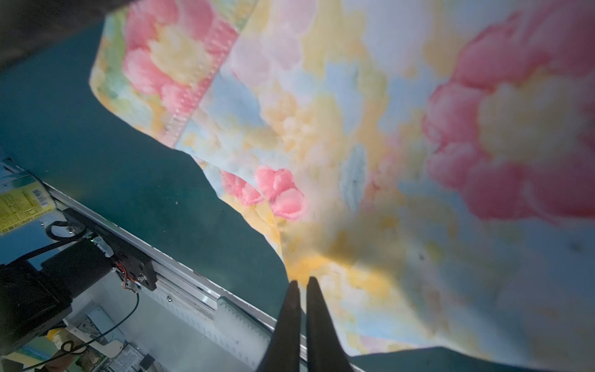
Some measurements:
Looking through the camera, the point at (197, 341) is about 35.8 centimeters away.
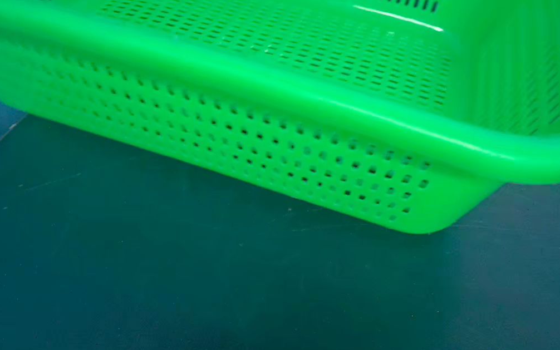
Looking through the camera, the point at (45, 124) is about 23.5 centimeters away.
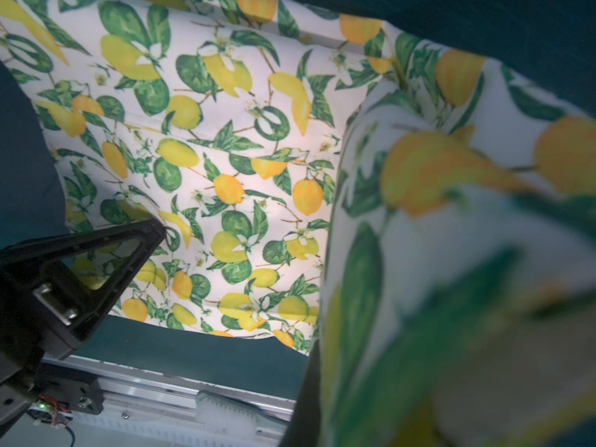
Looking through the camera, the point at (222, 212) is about 18.7 centimeters away.
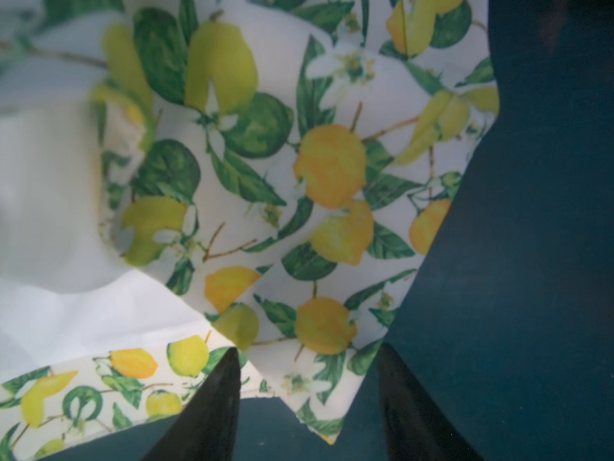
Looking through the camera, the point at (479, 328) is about 16.6 centimeters away.
